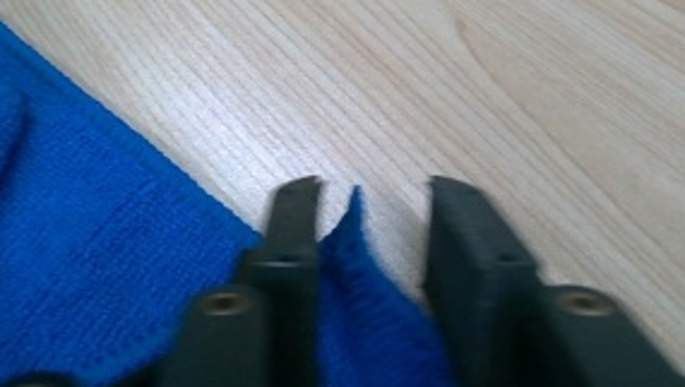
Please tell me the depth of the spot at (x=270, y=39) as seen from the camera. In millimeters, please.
Estimated at 140 millimeters.
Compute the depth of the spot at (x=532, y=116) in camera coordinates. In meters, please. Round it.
Around 0.13 meters.
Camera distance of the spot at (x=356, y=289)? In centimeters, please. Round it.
It's roughly 9 centimeters from the lens.
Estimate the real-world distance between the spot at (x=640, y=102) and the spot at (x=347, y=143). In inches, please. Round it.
About 3 inches apart.
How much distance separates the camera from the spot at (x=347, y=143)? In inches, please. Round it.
Around 5 inches.
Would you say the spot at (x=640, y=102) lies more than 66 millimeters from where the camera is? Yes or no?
Yes
